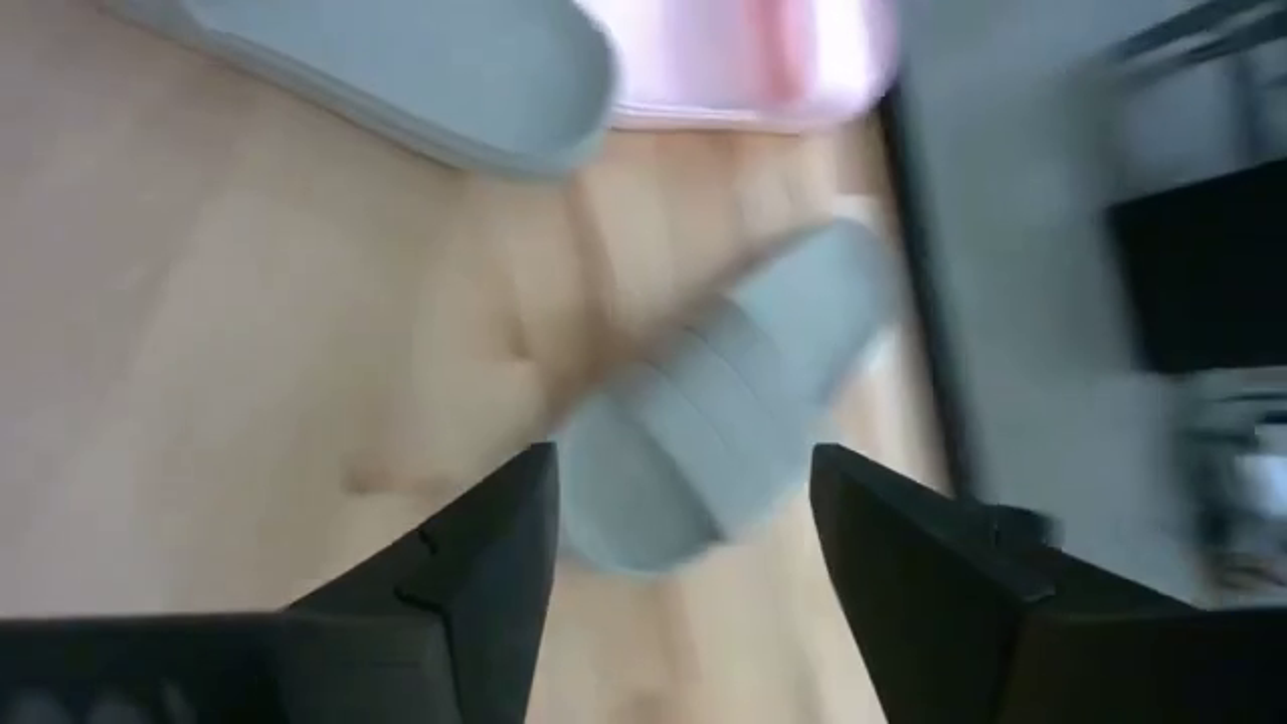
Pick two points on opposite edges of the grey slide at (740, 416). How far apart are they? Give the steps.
Actual size ≈ 9.0 cm
Opposite edges: (677, 334), (795, 487)
Apparent size = √((795 - 677)² + (487 - 334)²) = 193 px
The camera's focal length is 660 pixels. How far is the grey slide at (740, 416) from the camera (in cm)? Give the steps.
Depth = focal length × actual size / apparent size = 660 × 9.0 / 193 = 30.8 cm
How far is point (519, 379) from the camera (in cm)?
30.4
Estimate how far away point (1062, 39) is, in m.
2.321
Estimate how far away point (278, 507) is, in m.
0.250
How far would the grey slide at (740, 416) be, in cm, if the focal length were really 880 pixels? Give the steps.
Depth = focal length × actual size / apparent size = 880 × 9.0 / 193 = 41.0 cm
